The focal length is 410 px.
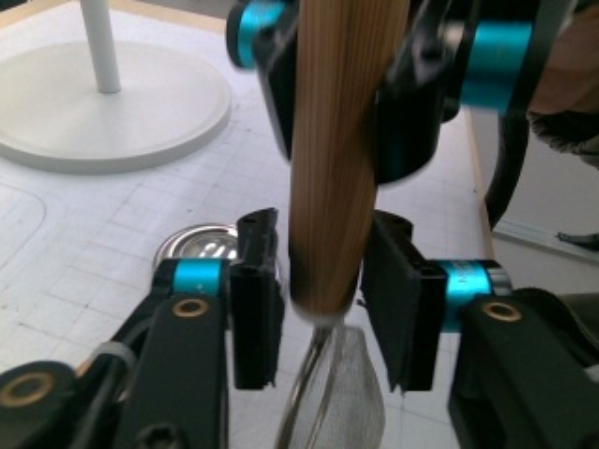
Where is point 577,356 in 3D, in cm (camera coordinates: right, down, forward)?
(4.6, 2.2, 6.8)

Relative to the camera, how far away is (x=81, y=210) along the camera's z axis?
0.254m

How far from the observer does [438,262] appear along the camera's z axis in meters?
0.085

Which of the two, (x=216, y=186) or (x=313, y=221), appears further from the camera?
(x=216, y=186)

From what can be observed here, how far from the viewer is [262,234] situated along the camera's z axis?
0.302 ft

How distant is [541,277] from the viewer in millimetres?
1177

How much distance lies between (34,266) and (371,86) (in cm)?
21.4

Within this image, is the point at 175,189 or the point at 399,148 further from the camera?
the point at 175,189

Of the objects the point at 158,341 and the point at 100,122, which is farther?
the point at 100,122

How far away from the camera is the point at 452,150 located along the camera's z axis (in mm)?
376

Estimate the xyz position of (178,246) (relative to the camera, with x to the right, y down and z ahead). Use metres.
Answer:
(-0.072, 0.013, 0.237)

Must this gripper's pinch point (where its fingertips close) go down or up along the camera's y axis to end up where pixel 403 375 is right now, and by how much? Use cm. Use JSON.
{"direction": "down", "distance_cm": 2.3}

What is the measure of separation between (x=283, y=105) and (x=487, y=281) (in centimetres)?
6.2

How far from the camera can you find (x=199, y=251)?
0.236 m

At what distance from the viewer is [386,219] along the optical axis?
0.103 metres

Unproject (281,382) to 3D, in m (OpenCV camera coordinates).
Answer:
(-0.009, 0.076, 0.196)

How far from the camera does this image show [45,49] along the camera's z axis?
37.2cm

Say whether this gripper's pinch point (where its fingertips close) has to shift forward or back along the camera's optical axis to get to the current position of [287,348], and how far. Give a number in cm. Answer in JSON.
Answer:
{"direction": "forward", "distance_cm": 9.5}

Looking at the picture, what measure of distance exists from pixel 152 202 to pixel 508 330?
0.243 metres

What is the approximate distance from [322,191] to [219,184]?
0.219 meters

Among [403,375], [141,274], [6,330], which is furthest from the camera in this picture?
[141,274]

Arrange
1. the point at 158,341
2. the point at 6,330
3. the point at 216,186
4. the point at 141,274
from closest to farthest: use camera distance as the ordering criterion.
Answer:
the point at 158,341 → the point at 6,330 → the point at 141,274 → the point at 216,186

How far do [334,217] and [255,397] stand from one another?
0.133 metres

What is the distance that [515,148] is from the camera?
290 millimetres

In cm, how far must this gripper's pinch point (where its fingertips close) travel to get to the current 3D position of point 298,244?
2.1

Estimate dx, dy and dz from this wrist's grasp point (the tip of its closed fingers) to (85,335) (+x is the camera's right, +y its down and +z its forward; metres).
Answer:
(-0.111, 0.048, 0.082)
